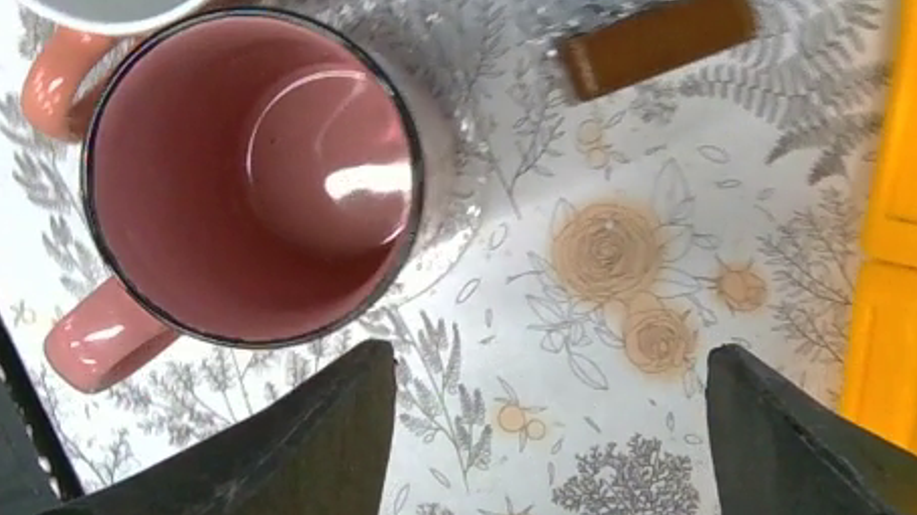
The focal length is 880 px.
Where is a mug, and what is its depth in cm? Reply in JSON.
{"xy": [291, 196], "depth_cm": 31.0}
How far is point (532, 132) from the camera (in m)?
0.341
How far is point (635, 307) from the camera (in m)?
0.352
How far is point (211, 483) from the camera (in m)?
0.085
